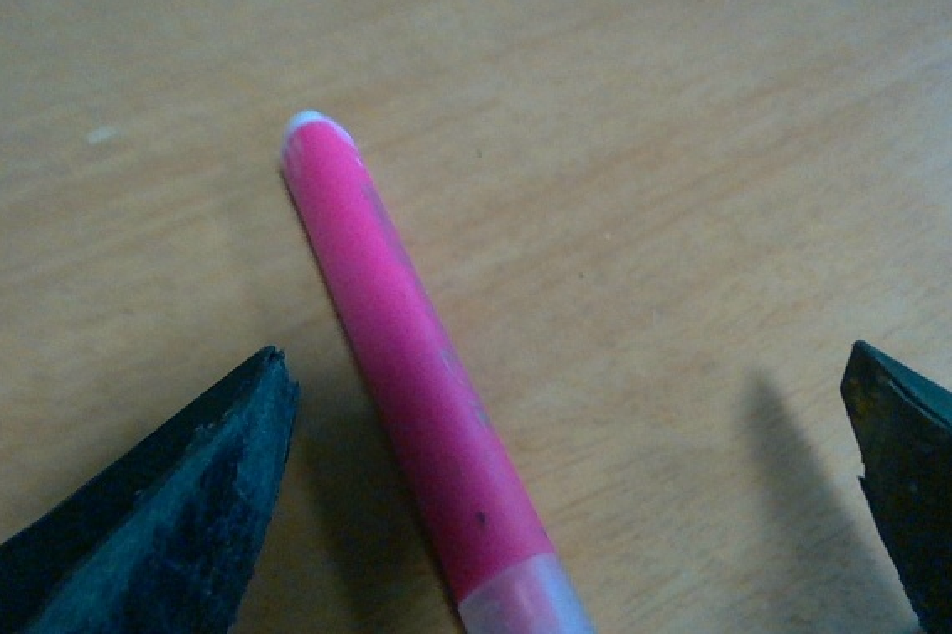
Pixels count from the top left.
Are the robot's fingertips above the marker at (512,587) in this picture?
yes
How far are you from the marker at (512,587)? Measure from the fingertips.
0.032 meters
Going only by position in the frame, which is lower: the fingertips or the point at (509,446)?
the point at (509,446)
